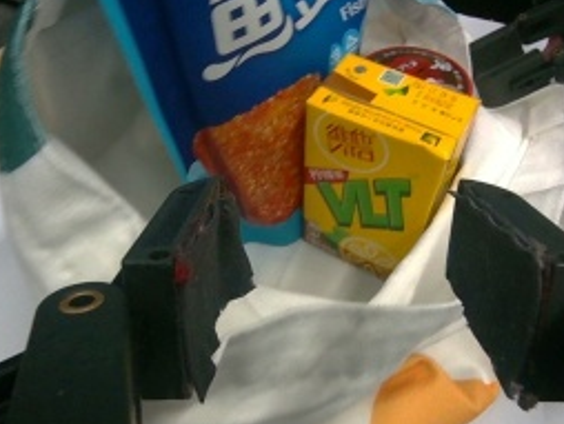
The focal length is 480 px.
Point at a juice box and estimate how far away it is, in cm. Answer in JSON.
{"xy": [387, 120], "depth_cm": 19.5}
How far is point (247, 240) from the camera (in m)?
0.274
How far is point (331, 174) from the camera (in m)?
0.227
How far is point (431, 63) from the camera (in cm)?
27.1
